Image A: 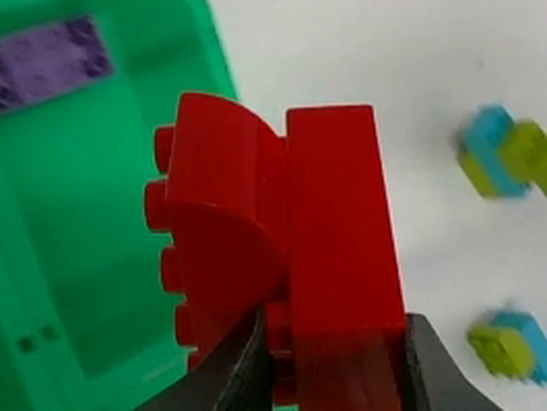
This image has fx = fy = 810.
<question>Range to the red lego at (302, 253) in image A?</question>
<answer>5.6 in.</answer>
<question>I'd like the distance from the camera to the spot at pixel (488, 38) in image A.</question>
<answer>23.4 in.</answer>
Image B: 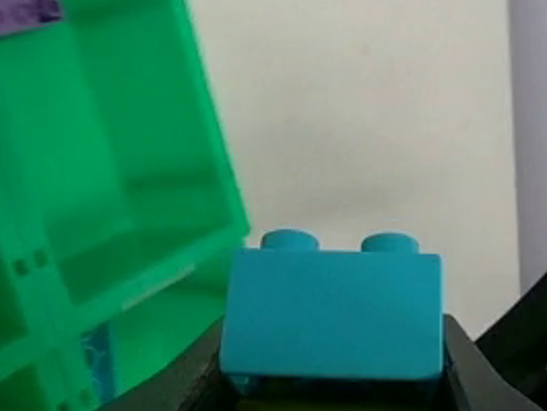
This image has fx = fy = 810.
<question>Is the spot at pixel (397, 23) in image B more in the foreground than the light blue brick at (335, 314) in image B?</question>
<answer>No.</answer>
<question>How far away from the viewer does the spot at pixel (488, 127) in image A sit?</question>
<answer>21.4 in.</answer>
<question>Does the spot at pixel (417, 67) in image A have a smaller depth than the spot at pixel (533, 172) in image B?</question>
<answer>Yes.</answer>
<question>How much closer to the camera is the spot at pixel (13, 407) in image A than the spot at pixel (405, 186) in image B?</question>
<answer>14.7 in.</answer>
